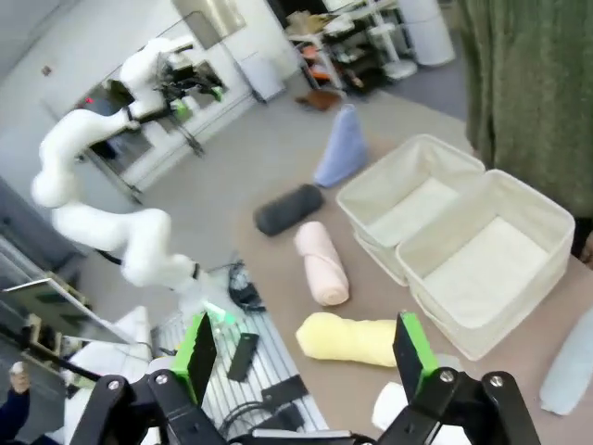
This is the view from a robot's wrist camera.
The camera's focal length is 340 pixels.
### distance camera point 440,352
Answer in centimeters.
56.3cm.

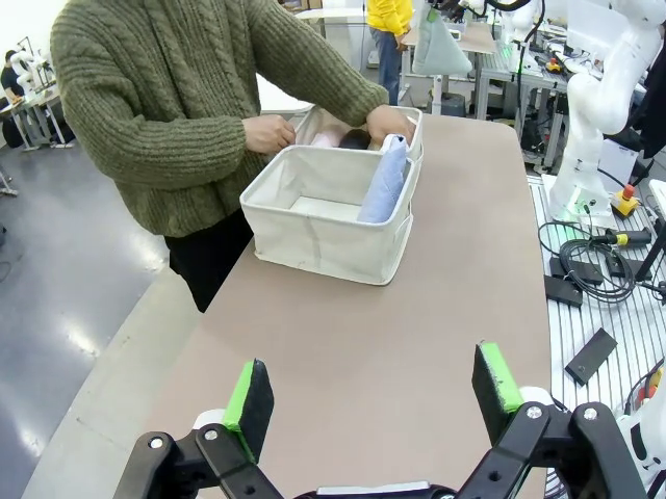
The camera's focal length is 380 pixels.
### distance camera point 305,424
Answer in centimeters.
49.6cm.

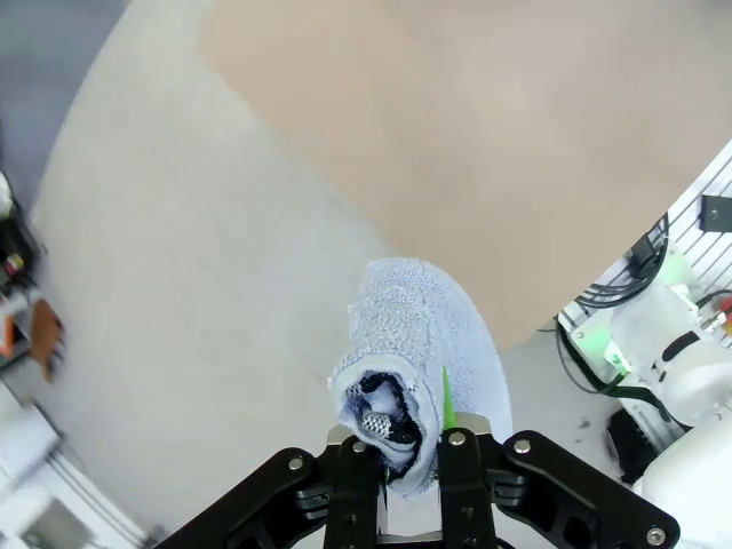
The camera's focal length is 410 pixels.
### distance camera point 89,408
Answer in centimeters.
215.9cm.

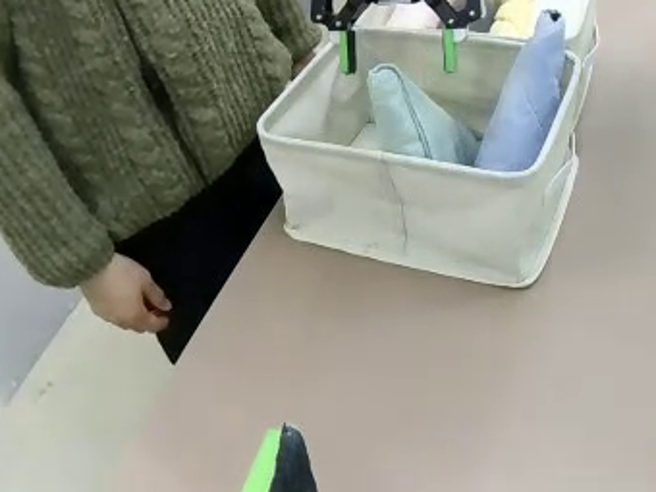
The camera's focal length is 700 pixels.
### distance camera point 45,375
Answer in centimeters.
182.0cm.

